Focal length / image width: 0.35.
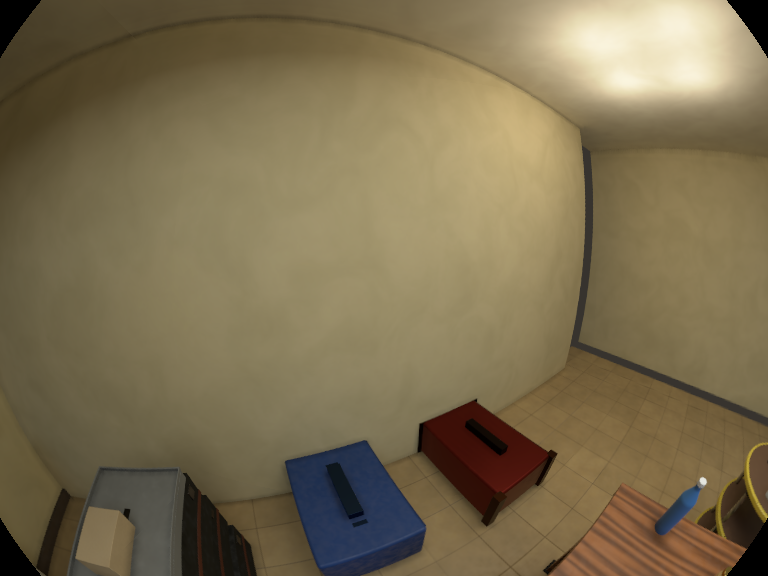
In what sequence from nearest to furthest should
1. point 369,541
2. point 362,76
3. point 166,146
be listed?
point 166,146, point 369,541, point 362,76

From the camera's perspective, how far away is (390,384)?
1.549 m

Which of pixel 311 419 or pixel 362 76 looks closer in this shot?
pixel 362 76

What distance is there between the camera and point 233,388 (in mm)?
1139

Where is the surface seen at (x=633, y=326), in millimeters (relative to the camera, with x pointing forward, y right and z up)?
(2502, 3356, -518)

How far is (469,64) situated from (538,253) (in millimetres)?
1558

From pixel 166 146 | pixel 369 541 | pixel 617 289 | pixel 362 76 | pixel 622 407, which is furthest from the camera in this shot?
pixel 617 289

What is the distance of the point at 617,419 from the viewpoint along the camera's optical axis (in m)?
1.669

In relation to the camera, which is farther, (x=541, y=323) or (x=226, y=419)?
(x=541, y=323)

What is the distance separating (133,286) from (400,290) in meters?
1.353

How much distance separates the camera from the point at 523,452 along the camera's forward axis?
1333 millimetres

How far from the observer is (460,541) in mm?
1021

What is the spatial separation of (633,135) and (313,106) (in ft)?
10.862

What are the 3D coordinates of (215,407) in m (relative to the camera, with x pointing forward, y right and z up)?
(1.107, -0.868, -0.616)

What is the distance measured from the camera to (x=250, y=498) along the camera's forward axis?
4.180 ft

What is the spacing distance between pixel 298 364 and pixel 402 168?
1.133m

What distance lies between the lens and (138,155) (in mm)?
729

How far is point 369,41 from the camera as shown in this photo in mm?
1048

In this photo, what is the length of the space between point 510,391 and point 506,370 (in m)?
0.314

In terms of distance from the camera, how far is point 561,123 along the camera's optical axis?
189.2 centimetres

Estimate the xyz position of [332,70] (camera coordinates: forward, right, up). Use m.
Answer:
(1.023, -0.257, 1.085)

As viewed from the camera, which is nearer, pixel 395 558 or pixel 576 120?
pixel 395 558

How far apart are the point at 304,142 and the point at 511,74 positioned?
162.1 cm
